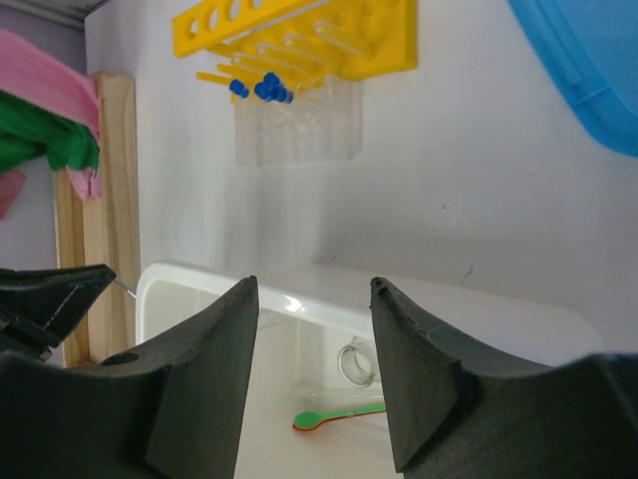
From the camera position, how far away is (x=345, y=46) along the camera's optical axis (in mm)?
314

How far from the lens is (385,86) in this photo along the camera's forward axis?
1.160ft

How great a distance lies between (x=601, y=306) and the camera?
26.4cm

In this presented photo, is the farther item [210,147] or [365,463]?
[210,147]

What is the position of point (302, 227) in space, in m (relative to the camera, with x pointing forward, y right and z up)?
(0.429, -0.018, 0.015)

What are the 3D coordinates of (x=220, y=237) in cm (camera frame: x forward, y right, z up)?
(52.2, -13.1, 0.5)

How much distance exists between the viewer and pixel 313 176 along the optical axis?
0.414m

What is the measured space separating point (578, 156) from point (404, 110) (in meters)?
0.142

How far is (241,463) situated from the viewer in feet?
1.241

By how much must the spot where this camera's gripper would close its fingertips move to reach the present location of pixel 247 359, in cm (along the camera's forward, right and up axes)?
(-2.7, -2.1, -2.0)

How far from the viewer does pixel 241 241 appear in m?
0.496

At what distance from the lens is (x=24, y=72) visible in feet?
1.732

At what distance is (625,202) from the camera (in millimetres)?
251

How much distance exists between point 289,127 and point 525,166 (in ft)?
0.797

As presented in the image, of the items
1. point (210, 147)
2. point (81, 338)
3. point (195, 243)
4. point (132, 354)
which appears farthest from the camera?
point (81, 338)

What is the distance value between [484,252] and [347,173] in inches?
5.93

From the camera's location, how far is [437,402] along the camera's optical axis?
0.225ft

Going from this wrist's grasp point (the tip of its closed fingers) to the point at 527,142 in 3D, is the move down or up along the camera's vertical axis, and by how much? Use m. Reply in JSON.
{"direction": "up", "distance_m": 0.089}

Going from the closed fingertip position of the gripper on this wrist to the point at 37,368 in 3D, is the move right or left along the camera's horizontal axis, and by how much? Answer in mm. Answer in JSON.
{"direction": "left", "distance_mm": 25}

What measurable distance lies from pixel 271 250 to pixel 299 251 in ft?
0.144

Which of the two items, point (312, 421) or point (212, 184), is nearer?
point (312, 421)

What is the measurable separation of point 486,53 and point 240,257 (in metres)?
0.347

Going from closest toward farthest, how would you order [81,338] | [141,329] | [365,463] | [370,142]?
[141,329] → [370,142] → [365,463] → [81,338]

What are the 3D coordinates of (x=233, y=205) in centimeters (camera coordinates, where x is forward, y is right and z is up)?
(49.9, -10.9, 4.6)

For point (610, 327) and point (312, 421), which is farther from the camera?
point (312, 421)

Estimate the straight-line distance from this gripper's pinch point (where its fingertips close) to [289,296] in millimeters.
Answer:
55

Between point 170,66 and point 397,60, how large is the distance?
38.4 cm
